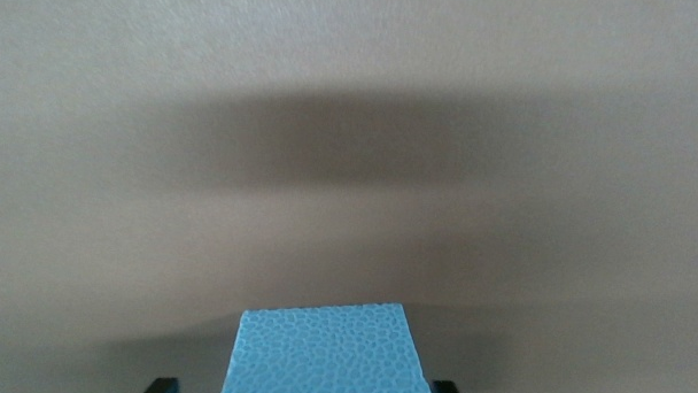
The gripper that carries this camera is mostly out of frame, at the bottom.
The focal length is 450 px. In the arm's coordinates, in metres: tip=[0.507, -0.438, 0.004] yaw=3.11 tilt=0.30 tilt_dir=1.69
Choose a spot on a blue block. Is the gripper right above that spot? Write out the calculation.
Blue block: pixel (324, 388)
Spot straight below the gripper: (306, 366)
Offset right in the image ≈ 0.006 m
Offset up in the image ≈ 0.024 m (measured in the arm's xy plane; from this camera angle, the point appears below the landing spot)
Image right, in the arm's axes = (cos(yaw), sin(yaw)) = (cos(3.11), sin(3.11)) = (-1.000, 0.032)
Image up, in the arm's axes = (-sin(yaw), cos(yaw)) = (-0.032, -1.000)
Move = offset right × image right + offset up × image up = 0.006 × (-1.000, 0.032) + 0.024 × (-0.032, -1.000) = (-0.007, -0.024) m
Target = tip + move = (0.507, -0.438) + (-0.007, -0.024) = (0.500, -0.462) m
Distance to move = √((-0.007)² + (-0.024)²) = 0.025 m
Lined up (within 0.02 m)? 0.025 ≥ 0.02, so no
